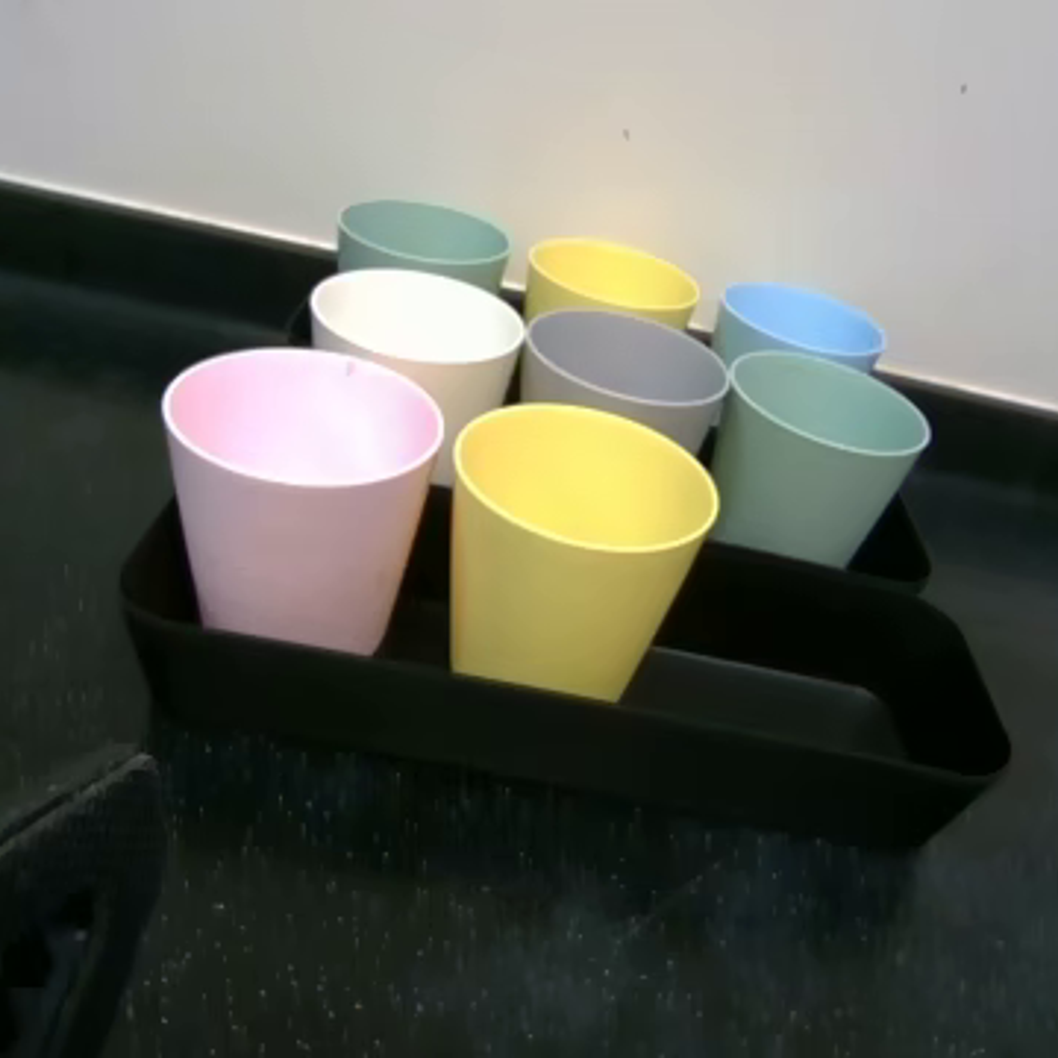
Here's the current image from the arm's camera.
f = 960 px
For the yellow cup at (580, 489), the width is six centimetres.
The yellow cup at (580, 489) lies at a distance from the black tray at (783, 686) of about twelve centimetres.
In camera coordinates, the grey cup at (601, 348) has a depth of thirty-eight centimetres.
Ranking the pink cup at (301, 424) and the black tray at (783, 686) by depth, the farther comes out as the black tray.
